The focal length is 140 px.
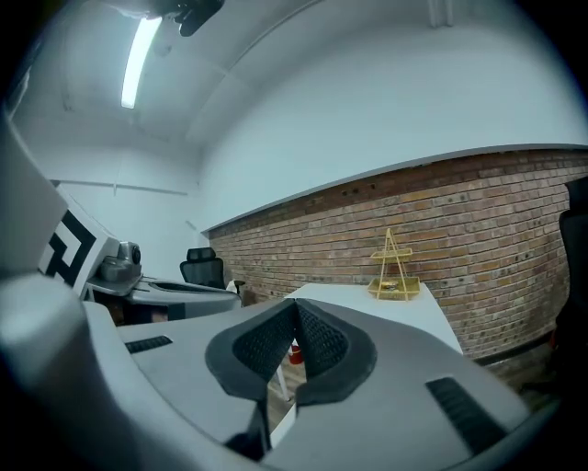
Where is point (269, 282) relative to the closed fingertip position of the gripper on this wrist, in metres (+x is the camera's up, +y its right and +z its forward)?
(-0.437, -0.247, 1.203)

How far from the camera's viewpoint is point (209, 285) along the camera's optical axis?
1.41 metres

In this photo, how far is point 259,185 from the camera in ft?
3.90

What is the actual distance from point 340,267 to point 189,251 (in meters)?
1.62

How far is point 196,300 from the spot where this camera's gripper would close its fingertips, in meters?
0.07

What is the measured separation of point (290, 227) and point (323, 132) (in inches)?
29.96

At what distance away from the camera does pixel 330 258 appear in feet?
3.13

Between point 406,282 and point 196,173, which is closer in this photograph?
point 406,282

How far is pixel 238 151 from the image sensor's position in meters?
1.42

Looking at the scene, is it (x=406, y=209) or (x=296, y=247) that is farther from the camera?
(x=296, y=247)

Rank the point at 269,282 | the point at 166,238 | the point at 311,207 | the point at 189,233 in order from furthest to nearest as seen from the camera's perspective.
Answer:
the point at 189,233 > the point at 166,238 > the point at 269,282 > the point at 311,207

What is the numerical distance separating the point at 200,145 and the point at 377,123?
10.326 ft

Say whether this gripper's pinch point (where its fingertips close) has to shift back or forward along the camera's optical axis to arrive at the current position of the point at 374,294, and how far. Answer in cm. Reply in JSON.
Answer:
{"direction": "forward", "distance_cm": 53.6}

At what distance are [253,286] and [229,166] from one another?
1.47 meters

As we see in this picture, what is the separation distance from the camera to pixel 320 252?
998 mm

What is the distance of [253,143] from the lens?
1265mm

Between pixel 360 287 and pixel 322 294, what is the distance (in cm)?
24.0

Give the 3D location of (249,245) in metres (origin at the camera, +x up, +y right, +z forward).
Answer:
(-0.136, -0.508, 1.490)

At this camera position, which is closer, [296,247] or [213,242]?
[296,247]

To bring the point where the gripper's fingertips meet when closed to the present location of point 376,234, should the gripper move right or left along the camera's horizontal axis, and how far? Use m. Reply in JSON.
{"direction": "right", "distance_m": 0.496}

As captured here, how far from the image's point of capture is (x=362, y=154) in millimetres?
692

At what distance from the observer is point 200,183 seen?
2174 millimetres

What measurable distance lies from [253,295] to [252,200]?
1045 millimetres

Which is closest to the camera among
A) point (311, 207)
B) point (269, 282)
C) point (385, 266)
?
point (385, 266)

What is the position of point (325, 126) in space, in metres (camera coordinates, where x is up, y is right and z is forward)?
(0.728, 0.206, 0.812)

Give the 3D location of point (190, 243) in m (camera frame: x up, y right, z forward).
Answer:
(-0.179, -1.782, 2.046)

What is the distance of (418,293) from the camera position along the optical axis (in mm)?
510
